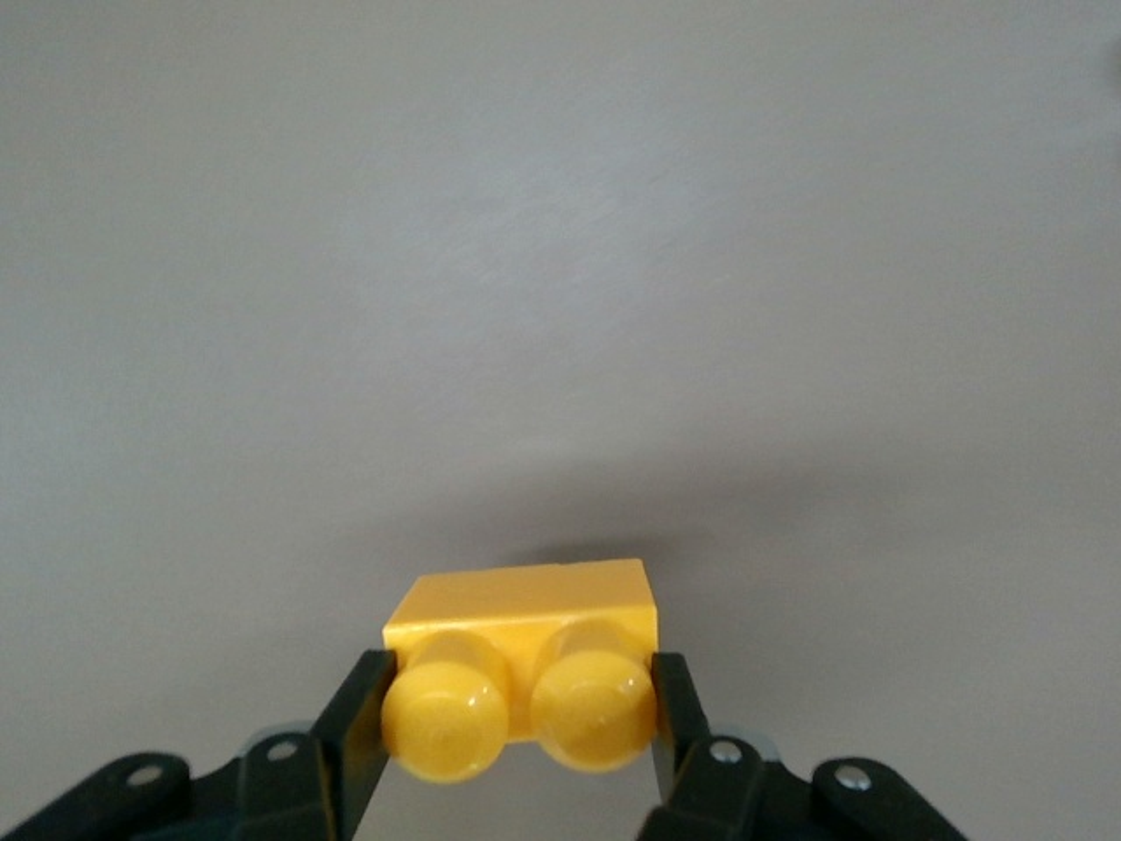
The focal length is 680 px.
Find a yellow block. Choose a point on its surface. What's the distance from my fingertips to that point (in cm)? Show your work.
Where the fingertips would meet: at (523, 684), depth ≈ 16.4 cm
Yellow block: at (515, 652), depth ≈ 15.7 cm
Forward = object depth - fingertip depth = 15.7 - 16.4 = -0.7 cm
Right of the fingertips ≈ -0.1 cm
Down from the fingertips ≈ -1.0 cm
Total distance = sqrt(forward^2 + right^2 + down^2) = sqrt((-0.7)^2 + (-0.1)^2 + (-1.0)^2) = 1.2 cm
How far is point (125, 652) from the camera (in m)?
0.276
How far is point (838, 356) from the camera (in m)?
0.258
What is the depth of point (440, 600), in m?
0.172
